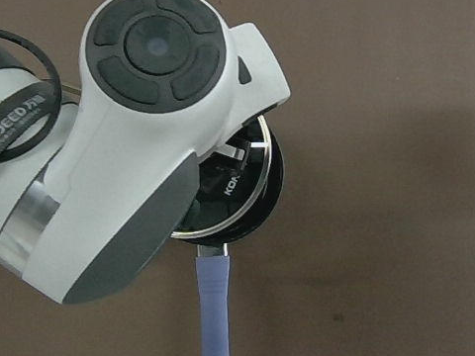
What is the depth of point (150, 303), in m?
0.850
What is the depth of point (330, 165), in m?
0.882
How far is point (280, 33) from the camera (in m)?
0.898
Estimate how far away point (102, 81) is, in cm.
32.6
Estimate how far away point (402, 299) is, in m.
0.853
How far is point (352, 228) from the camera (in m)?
0.863
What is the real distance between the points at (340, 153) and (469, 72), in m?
0.202
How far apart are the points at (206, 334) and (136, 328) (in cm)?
13.9
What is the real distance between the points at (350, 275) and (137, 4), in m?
0.609
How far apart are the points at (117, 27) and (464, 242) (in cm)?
66.8
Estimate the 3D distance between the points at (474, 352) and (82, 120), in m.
0.700
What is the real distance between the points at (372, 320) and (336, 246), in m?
0.102
